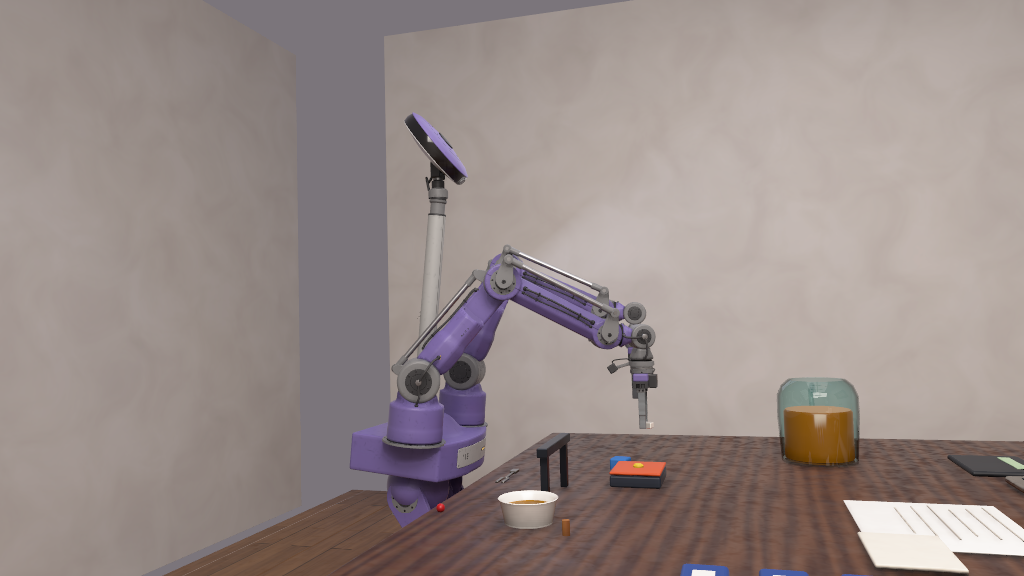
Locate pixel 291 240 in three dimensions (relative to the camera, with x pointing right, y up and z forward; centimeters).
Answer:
(-144.6, 31.1, 495.4)

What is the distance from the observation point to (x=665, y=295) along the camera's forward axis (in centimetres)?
423.1

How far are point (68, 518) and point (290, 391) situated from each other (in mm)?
1732

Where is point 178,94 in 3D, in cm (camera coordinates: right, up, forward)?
(-176.0, 102.1, 398.8)

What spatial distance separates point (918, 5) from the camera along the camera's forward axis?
391.3 centimetres

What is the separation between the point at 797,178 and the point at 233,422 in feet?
11.209

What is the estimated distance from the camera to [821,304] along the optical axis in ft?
13.113

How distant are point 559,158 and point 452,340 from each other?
2.641 metres

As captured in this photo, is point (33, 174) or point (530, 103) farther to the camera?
point (530, 103)

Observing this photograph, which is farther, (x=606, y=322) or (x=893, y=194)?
(x=893, y=194)

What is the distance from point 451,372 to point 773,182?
253.3 centimetres

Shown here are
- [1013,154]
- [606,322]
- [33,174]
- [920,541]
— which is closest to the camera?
[920,541]

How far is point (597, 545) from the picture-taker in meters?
1.441

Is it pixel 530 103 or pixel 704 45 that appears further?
pixel 530 103

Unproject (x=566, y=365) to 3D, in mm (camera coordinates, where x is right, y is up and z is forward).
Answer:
(316, -449, 4379)

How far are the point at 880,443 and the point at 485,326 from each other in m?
1.358

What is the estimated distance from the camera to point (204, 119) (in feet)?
13.708

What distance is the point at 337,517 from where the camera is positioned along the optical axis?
4.633 m

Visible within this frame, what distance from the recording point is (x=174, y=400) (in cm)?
387.8

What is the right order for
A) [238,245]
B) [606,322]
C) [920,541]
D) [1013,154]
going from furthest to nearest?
[238,245]
[1013,154]
[606,322]
[920,541]

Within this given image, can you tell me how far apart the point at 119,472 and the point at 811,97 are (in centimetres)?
394.8

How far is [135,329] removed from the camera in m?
3.645

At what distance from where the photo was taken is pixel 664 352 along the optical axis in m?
4.222
